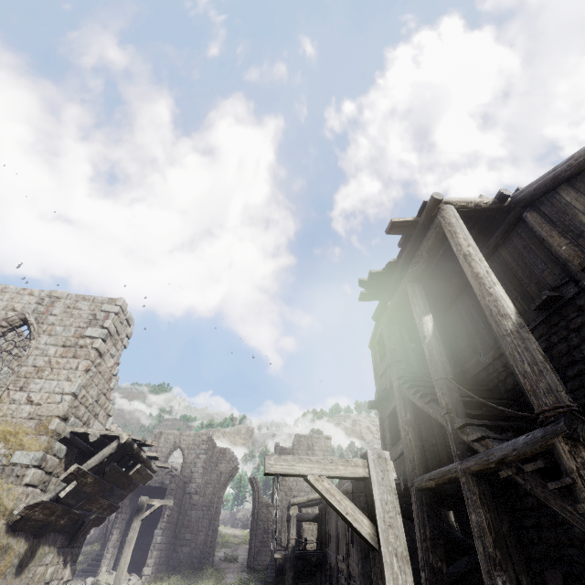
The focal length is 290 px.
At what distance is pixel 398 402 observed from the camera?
8.53 meters

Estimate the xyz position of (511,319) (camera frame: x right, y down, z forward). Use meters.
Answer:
(3.55, 0.44, 4.75)

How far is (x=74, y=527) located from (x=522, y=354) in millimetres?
14682

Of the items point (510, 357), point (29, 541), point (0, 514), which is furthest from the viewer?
point (29, 541)

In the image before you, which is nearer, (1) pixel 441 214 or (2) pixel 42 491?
(1) pixel 441 214

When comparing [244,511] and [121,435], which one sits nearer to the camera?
[121,435]

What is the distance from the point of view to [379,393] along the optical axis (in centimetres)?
999

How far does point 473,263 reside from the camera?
5.77m

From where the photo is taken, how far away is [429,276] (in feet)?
31.0

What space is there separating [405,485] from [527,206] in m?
7.68

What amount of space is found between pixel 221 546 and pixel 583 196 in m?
44.8

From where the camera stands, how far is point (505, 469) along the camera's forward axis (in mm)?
4473

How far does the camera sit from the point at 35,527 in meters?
8.43

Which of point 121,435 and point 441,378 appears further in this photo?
point 121,435

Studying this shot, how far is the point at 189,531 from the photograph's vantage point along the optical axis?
25.8 metres

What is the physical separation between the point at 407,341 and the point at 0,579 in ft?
42.4

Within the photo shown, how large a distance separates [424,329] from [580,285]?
306 centimetres

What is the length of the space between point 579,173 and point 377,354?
7672 millimetres

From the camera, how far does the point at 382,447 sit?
9797 millimetres

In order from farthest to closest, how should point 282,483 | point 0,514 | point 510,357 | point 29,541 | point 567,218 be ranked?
point 282,483
point 29,541
point 0,514
point 567,218
point 510,357

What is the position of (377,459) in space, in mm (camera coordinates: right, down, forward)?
(1033, 2016, 3535)

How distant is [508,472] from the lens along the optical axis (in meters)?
4.31

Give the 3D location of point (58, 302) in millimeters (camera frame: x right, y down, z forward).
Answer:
(-9356, 383, 11672)
